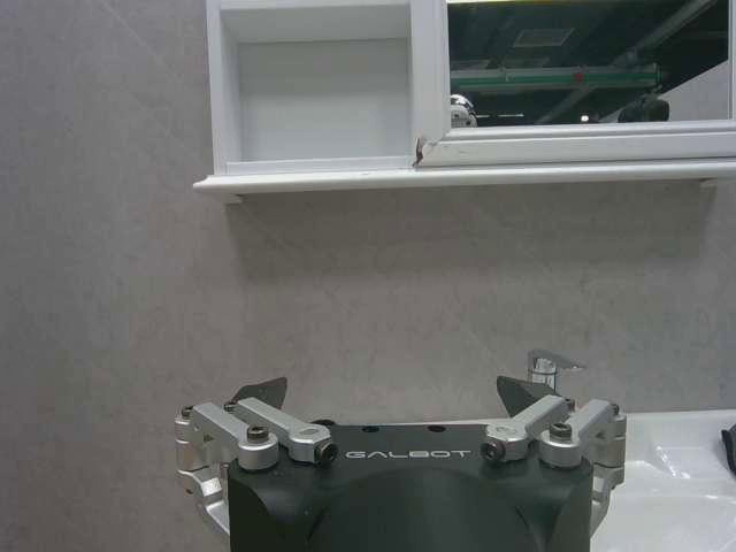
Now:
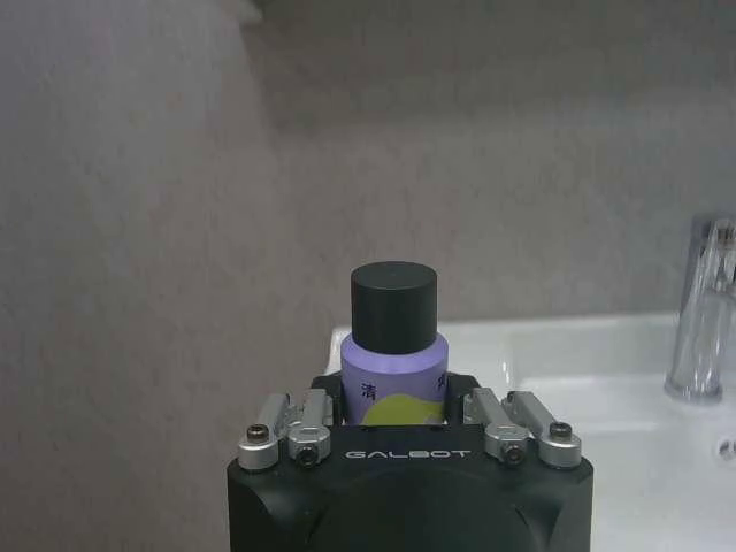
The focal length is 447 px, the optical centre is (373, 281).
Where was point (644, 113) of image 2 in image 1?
[499, 280]
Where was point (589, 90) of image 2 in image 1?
[464, 264]
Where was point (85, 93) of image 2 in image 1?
[99, 242]
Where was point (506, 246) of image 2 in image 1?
[411, 367]
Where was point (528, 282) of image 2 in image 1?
[427, 394]
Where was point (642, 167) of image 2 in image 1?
[500, 315]
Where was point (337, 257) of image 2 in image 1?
[286, 372]
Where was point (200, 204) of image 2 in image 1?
[181, 328]
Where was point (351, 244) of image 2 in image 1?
[297, 362]
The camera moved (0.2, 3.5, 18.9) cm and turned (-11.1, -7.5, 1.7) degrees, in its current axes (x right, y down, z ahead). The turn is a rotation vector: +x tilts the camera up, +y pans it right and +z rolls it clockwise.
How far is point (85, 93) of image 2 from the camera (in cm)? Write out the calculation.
Same point in image 1: (99, 242)
Lens distortion: small
Without the rotation = (99, 242) rotated by (11.1, 7.5, -1.7) degrees = (164, 165)
Disparity in x = 164 − 85 = 79 px
Pixels from centre = 164 − 373 = -209 px
Depth = (focal length × move right − pixels from centre × move ahead) / disparity = (447 × 0.2 − (-209) × 18.9) / 79 = (89.4 − (-3950.1)) / 79 = 4039.5 / 79 = 51.1 cm
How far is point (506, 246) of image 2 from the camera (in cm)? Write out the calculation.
Same point in image 1: (411, 367)
Lens distortion: small
Without the rotation = (411, 367) rotated by (11.1, 7.5, -1.7) degrees = (471, 278)
Disparity in x = 471 − 506 = -35 px
Pixels from centre = 471 − 373 = 98 px
Depth = (focal length × move right − pixels from centre × move ahead) / disparity = (447 × 0.2 − 98 × 18.9) / (-35) = (89.4 − 1852.2) / (-35) = -1762.8 / (-35) = 50.4 cm
